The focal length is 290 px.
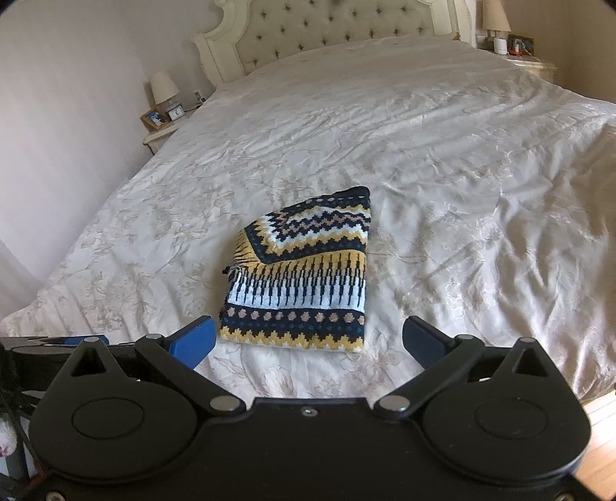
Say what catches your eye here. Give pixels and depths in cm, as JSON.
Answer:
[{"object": "wrinkled cream floral cover", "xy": [462, 173], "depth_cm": 46.3}, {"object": "tufted headboard", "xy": [330, 34], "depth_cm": 135.0}]

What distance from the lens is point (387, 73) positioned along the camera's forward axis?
38.71 inches

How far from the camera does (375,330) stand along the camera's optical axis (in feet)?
1.086

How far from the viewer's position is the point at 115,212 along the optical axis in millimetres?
744

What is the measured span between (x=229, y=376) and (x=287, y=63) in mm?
1674

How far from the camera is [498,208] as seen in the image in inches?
15.26

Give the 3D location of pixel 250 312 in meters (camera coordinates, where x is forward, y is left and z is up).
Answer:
(0.375, 0.082, -0.075)

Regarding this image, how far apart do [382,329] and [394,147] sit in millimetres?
417

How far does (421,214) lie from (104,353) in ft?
1.441

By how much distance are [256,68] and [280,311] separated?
1.768m

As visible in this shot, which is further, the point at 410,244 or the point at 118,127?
the point at 118,127

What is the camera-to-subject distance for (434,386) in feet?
0.200

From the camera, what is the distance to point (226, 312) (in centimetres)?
38.2

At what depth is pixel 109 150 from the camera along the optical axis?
1.372 meters

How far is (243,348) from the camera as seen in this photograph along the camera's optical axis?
363 mm

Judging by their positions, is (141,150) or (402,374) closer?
(402,374)

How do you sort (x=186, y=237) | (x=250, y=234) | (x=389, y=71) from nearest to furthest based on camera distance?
(x=250, y=234) → (x=186, y=237) → (x=389, y=71)

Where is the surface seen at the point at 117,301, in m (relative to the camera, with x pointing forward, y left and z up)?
(0.474, 0.385, -0.089)
